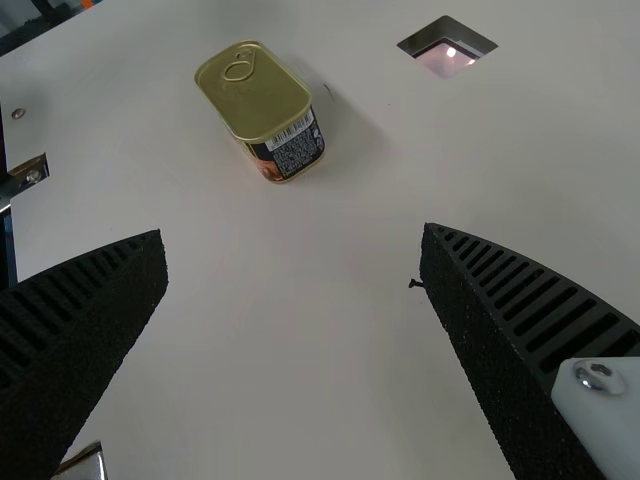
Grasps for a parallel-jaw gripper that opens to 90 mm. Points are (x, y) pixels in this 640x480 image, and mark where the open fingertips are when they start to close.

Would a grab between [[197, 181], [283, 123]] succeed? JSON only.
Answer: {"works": false, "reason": "finger_hits_object"}

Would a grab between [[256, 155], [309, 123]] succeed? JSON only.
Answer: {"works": false, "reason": "too_narrow"}

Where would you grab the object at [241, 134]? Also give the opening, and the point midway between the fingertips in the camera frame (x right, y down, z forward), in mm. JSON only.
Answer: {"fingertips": [[211, 148], [312, 85]], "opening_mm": 89, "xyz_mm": [-44, -92, 294]}

